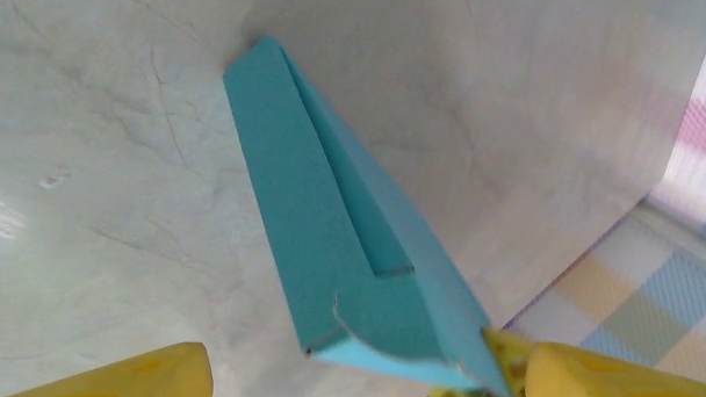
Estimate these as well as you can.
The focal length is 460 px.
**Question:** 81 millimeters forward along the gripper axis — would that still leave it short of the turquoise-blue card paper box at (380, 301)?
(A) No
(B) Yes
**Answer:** A

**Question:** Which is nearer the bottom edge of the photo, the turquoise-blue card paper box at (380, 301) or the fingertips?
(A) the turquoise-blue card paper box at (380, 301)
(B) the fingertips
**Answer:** B

